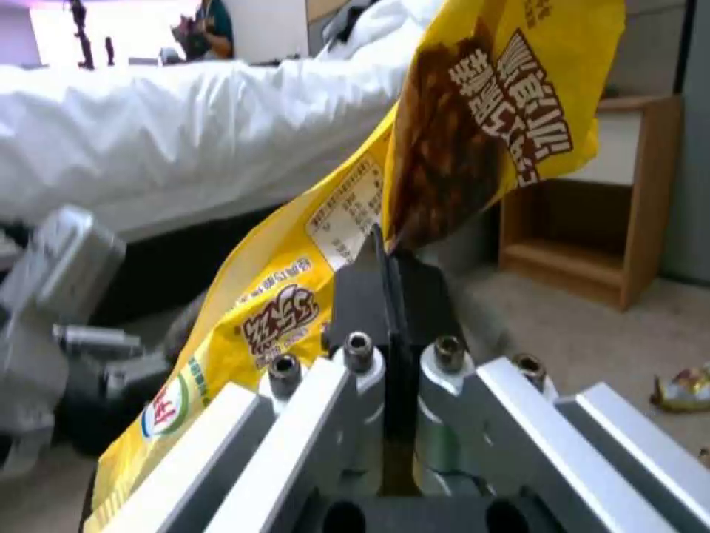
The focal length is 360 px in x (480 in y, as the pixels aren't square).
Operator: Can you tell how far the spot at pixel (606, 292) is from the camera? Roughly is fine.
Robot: The depth is 41 in.
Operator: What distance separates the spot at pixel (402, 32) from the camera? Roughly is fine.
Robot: Roughly 43 in.
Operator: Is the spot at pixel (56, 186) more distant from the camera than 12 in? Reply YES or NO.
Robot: YES
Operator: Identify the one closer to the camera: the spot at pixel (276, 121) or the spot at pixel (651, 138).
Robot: The spot at pixel (276, 121), it seems.
